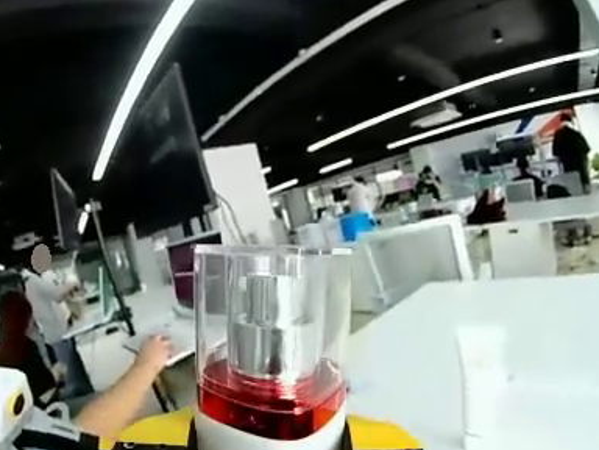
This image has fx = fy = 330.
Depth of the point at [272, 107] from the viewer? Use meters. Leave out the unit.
4.32
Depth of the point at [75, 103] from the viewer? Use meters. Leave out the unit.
2.43
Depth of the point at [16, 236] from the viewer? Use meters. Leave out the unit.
3.86
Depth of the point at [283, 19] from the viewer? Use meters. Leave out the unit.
2.46
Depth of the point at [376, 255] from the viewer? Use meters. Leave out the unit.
1.34
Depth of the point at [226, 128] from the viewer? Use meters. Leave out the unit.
4.72
